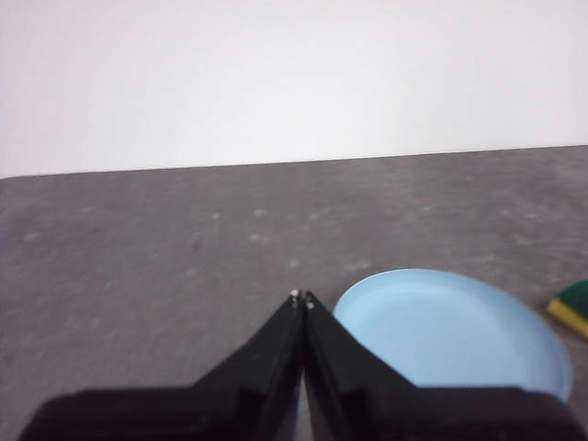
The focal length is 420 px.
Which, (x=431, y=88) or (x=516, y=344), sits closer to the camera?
(x=516, y=344)

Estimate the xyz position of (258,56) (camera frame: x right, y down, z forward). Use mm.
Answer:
(-62, -282, 731)

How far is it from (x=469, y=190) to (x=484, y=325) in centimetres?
36.3

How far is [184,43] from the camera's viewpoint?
699 millimetres

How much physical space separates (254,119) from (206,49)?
14.1 cm

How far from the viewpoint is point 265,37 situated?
71.9 cm

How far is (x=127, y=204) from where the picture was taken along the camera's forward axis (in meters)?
0.659

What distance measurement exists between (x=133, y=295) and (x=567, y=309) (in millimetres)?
456

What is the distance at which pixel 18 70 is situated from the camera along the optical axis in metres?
0.670

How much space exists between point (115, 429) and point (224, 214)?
0.592 meters

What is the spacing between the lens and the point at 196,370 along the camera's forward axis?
1.236ft

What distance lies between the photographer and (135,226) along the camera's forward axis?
1.968ft

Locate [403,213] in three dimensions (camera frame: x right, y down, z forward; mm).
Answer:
(170, -11, 653)

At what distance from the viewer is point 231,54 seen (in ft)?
2.365

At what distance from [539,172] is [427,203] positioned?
11.48 inches

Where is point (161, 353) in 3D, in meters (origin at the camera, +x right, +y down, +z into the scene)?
(-0.122, 0.122, 0.393)

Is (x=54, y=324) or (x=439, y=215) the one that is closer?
(x=54, y=324)

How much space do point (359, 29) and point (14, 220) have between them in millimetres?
622

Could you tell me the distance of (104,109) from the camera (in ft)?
2.375

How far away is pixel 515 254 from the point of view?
1.823 feet

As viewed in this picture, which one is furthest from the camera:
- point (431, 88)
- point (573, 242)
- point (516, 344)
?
point (431, 88)

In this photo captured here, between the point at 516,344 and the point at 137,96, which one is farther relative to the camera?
the point at 137,96

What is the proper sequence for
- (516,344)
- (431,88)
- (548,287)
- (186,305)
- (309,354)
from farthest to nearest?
(431,88) > (548,287) > (186,305) > (516,344) > (309,354)
